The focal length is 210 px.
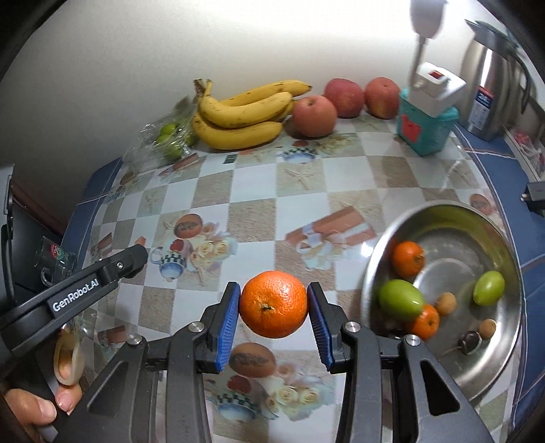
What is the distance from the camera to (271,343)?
19.5 cm

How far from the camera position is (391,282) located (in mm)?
167

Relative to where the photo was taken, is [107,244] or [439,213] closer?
[439,213]

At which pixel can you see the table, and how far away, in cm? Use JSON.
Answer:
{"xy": [252, 218], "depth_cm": 26.7}

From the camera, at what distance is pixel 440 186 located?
0.714 feet

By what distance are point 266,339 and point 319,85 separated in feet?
1.44

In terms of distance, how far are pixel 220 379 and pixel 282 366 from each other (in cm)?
7.3

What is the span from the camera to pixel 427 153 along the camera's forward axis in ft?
0.79

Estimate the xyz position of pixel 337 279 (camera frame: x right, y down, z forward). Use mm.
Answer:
(69, 47, 209)

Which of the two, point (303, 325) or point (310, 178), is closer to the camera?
point (303, 325)

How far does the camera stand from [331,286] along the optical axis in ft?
0.68

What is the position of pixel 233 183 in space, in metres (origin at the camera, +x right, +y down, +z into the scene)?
(-0.056, -0.076, 0.300)

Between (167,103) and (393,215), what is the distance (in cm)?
51.6

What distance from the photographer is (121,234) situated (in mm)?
328

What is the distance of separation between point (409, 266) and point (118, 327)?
40.1 cm

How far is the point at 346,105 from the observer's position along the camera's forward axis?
28.6 centimetres

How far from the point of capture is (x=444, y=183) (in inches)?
8.57

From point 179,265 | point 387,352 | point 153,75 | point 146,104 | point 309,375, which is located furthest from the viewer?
point 146,104
